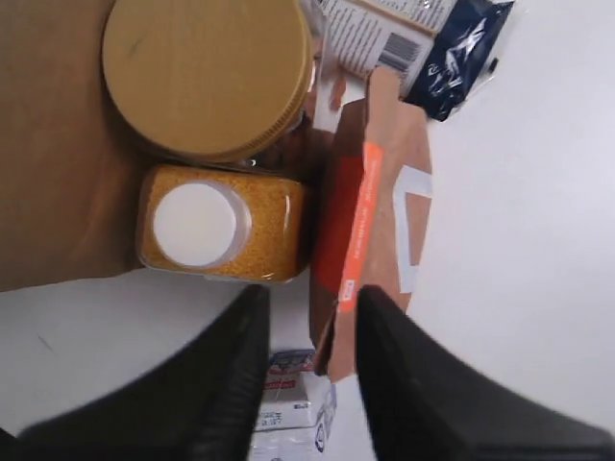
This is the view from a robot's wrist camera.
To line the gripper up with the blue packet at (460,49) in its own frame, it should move 10.4cm right and 6.3cm up.
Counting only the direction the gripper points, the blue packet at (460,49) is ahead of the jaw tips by 23.5cm.
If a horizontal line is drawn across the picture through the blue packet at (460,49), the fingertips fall below it.
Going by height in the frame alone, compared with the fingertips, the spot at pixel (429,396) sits lower.
